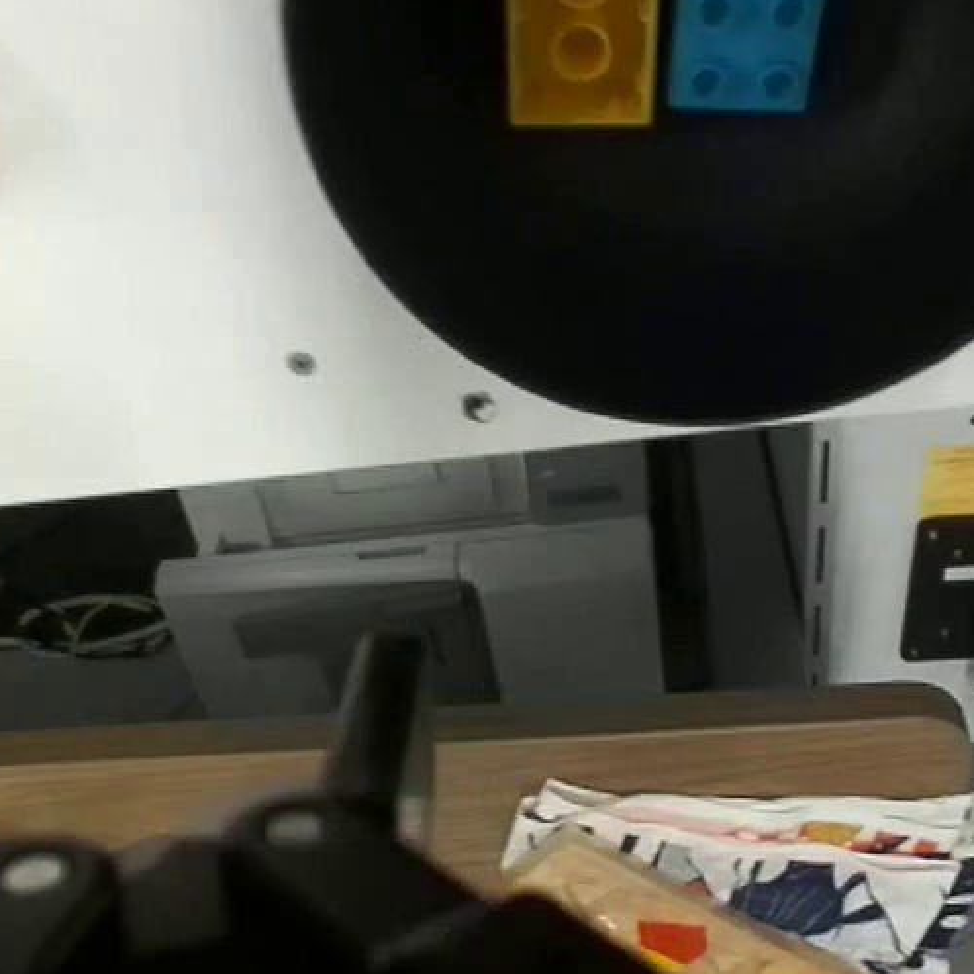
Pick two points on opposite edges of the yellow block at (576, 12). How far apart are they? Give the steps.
True size ≈ 3.4 cm
Edges: (506, 12), (657, 12)
Size in pixels = 657 - 506 = 151 px
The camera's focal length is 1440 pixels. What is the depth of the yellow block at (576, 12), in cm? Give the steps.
Distance from the camera = focal length × true size / size in pixels = 1440 × 3.4 / 151 = 32.4 cm
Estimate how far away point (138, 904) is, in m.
0.112
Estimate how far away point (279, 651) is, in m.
1.291
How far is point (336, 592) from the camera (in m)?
1.240
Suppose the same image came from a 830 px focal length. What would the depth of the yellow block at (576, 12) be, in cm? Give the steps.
Distance from the camera = focal length × true size / size in pixels = 830 × 3.4 / 151 = 18.7 cm
